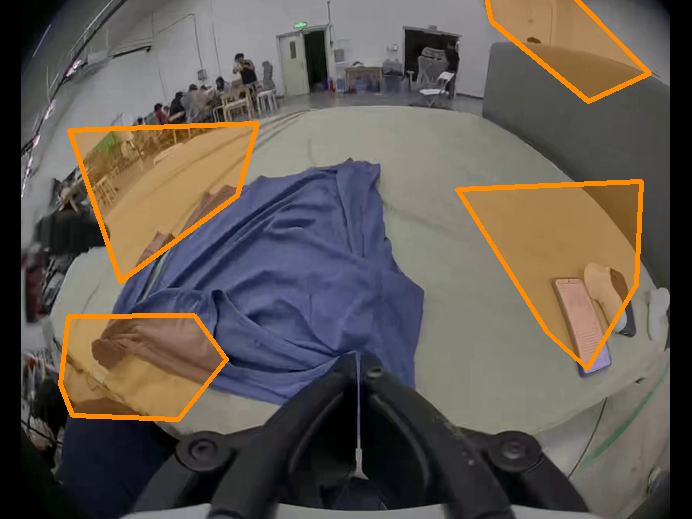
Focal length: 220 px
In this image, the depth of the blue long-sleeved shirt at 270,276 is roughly 31 centimetres.
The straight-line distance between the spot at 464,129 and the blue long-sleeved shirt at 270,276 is 95 centimetres.
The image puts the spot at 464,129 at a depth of 75 centimetres.
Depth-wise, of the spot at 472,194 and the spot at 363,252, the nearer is the spot at 363,252.
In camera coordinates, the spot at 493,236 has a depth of 33 centimetres.
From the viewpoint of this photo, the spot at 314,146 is 65 centimetres away.
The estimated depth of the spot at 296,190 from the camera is 45 centimetres.
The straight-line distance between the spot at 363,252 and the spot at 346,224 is 6 centimetres.
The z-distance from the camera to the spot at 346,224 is 36 centimetres.
